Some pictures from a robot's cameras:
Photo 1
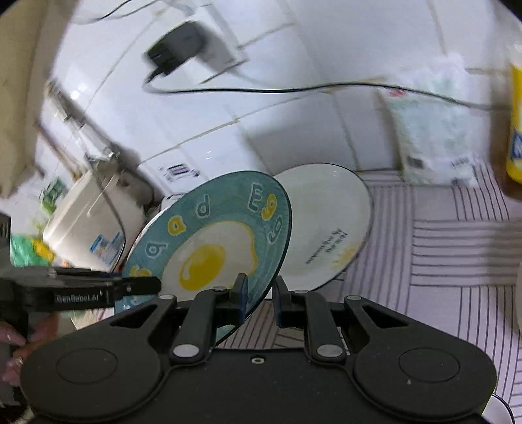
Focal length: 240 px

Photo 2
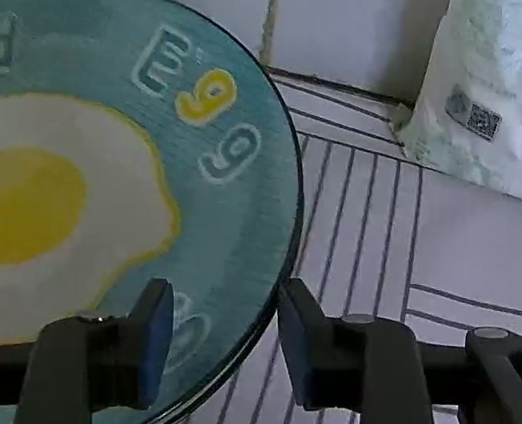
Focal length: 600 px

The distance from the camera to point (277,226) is 7.1in.
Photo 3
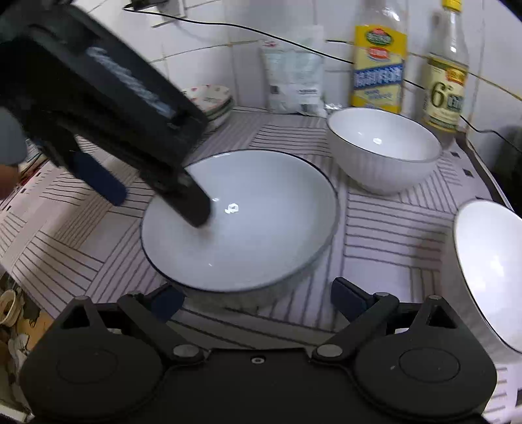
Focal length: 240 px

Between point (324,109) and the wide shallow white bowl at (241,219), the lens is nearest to the wide shallow white bowl at (241,219).
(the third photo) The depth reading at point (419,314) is 2.6in.
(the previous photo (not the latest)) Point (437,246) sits 9.1in from the camera.
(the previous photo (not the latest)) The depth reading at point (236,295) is 6.4in.
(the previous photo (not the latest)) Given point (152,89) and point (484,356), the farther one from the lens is point (152,89).
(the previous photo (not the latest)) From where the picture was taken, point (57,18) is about 9.4in away.
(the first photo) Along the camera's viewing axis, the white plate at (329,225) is 11.1in out.
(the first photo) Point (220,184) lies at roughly 9.3in from the camera.
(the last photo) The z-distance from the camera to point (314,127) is 13.3in.
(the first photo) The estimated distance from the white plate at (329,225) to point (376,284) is 3.7in.
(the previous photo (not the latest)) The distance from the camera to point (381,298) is 8.6in.
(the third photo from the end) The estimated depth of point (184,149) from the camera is 17.4in.
